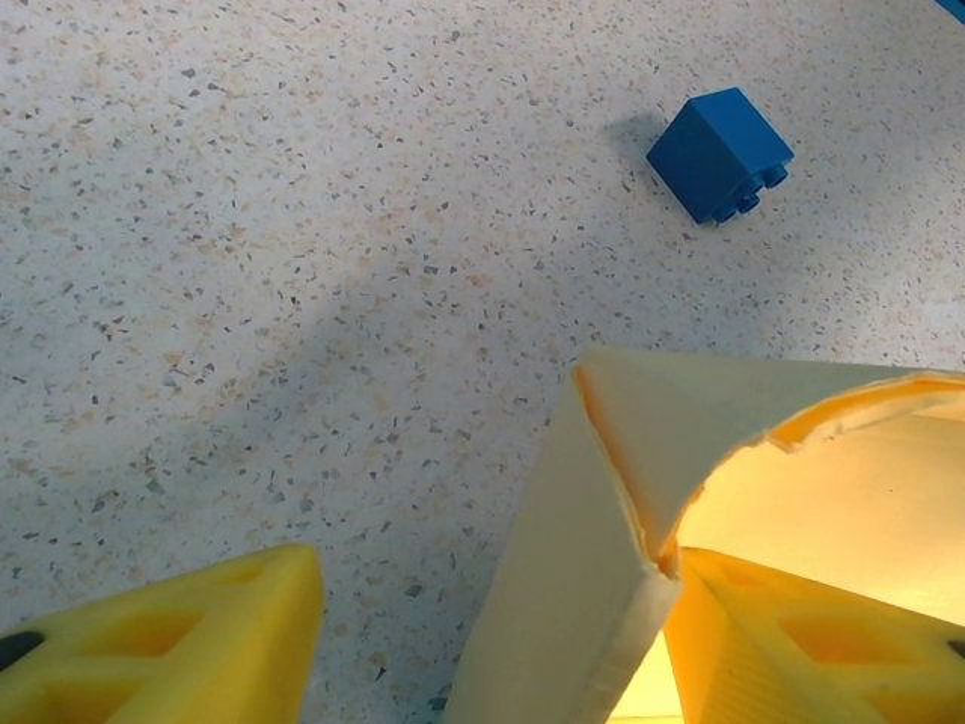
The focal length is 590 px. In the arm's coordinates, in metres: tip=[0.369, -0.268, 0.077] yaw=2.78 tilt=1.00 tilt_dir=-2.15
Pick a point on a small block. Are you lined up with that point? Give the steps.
Small block: pixel (719, 156)
Going straight down, the gripper lands at: (410, 612)
Error right in the image ≈ 0.102 m
Error up in the image ≈ 0.163 m
Image right, in the arm's axes = (cos(yaw), sin(yaw)) = (cos(2.78), sin(2.78)) = (-0.935, 0.354)
Image up, in the arm's axes = (-sin(yaw), cos(yaw)) = (-0.354, -0.935)
Move = error right × image right + error up × image up = 0.102 × (-0.935, 0.354) + 0.163 × (-0.354, -0.935) = (-0.153, -0.116) m
Goal = tip + move = (0.369, -0.268) + (-0.153, -0.116) = (0.216, -0.384) m
Length of the move = √((-0.153)² + (-0.116)²) = 0.192 m
Lined up (within 0.02 m)? 0.192 ≥ 0.02, so no
